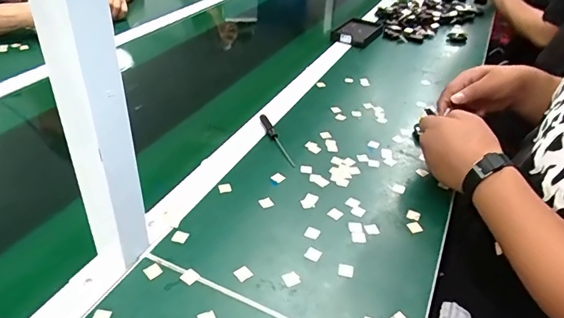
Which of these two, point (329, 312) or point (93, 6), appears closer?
point (93, 6)

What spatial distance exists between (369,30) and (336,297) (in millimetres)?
798

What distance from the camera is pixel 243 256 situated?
1.608ft

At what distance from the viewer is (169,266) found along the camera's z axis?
470 mm

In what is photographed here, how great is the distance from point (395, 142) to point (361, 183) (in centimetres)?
14.1

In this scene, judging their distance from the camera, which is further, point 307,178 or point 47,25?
point 307,178

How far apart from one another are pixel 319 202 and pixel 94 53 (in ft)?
1.107

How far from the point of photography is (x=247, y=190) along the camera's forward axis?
58.5 centimetres

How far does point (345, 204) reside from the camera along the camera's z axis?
1.872ft

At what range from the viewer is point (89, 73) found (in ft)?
1.109

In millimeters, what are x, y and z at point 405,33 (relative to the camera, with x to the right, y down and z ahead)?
(318, -324, 1115)

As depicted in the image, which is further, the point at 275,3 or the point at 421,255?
the point at 275,3

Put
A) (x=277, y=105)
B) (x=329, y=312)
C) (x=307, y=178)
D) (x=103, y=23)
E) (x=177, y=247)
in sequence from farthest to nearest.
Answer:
(x=277, y=105), (x=307, y=178), (x=177, y=247), (x=329, y=312), (x=103, y=23)

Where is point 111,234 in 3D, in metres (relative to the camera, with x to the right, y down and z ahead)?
(-0.173, 0.077, 0.439)

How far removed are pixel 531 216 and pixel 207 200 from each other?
37.9cm

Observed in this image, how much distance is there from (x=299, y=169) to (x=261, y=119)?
0.131 metres

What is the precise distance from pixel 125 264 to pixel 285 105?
1.341 ft

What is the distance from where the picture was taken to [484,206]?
508 mm

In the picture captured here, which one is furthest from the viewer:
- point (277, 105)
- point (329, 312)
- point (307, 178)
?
point (277, 105)

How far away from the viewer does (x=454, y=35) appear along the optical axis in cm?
116.2

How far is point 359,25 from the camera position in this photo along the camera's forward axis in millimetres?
1100

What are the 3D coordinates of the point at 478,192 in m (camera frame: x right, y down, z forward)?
(0.236, 0.040, 0.520)

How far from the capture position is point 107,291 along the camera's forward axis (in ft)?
1.442
